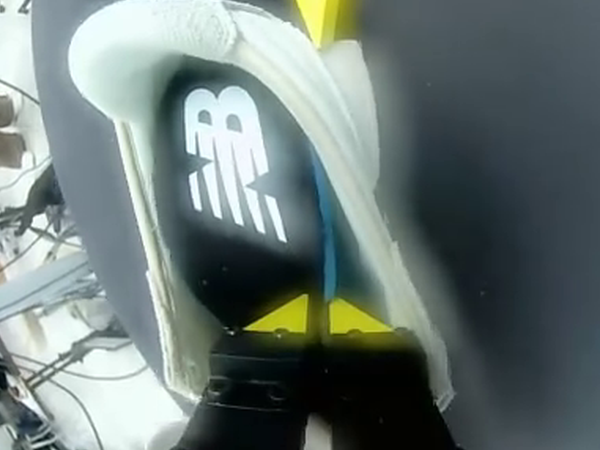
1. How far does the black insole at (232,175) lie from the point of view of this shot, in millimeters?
That's 118mm.
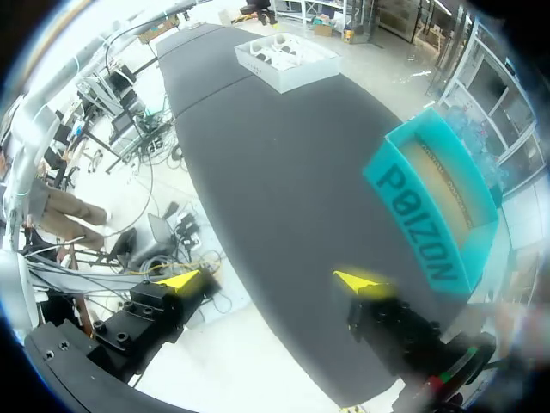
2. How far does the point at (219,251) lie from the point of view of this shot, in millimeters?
That's 1082mm.
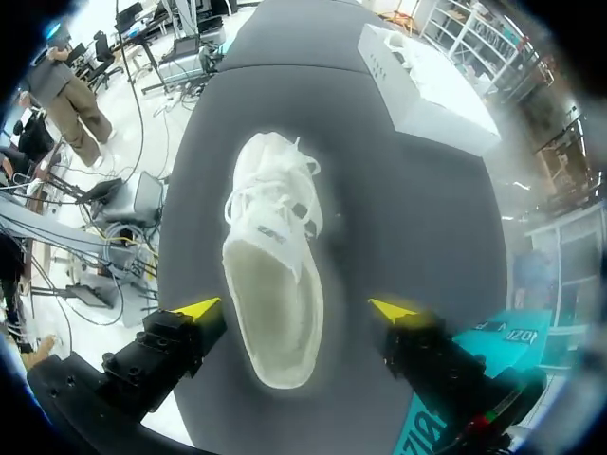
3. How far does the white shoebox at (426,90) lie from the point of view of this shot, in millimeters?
That's 228mm.
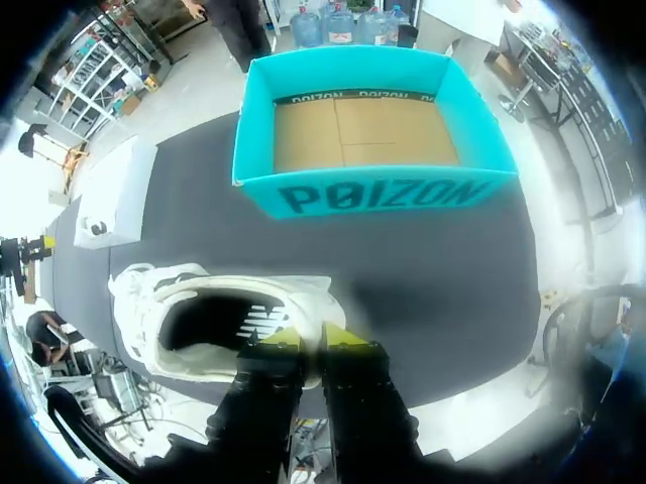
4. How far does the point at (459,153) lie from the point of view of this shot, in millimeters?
That's 346mm.
